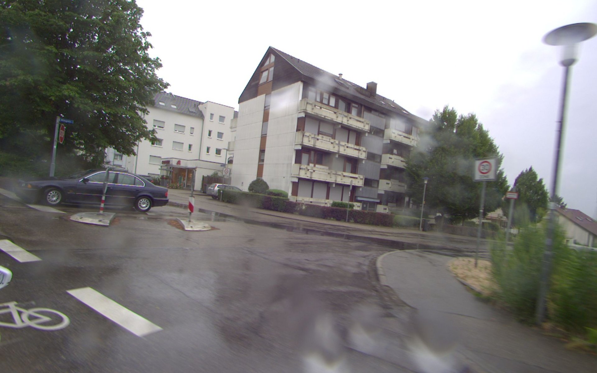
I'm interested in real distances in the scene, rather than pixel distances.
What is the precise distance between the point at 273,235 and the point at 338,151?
63.9ft

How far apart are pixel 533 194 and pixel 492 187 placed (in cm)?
2065

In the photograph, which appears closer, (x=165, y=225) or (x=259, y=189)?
(x=165, y=225)

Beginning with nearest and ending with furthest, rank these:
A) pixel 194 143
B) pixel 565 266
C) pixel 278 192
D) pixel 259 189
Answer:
pixel 565 266, pixel 278 192, pixel 259 189, pixel 194 143

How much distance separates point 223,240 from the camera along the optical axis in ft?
27.7

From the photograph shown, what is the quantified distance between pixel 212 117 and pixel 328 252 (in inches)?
2013

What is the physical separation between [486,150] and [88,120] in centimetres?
3450

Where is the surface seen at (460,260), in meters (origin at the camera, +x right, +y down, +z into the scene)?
(5.11, 2.01, 9.76)

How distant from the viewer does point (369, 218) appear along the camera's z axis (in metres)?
22.3

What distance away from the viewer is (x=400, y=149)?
1449 inches

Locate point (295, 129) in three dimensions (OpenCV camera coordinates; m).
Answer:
(-0.37, -5.56, 26.89)

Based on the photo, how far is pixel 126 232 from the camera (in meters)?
7.42

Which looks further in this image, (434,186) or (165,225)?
(434,186)

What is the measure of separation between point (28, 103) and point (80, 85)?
348cm

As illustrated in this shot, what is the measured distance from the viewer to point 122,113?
55.8ft

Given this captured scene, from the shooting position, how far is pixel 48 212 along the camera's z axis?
28.9 ft

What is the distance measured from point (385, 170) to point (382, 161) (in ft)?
4.14

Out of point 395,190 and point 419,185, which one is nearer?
point 419,185

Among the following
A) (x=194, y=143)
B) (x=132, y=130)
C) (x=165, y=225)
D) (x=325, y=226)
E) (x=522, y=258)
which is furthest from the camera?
(x=194, y=143)

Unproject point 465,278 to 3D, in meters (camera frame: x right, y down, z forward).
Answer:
(3.75, 1.81, 6.93)

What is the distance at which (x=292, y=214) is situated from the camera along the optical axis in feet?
73.9

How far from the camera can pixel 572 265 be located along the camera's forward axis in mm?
4424

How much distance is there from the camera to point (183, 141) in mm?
53246
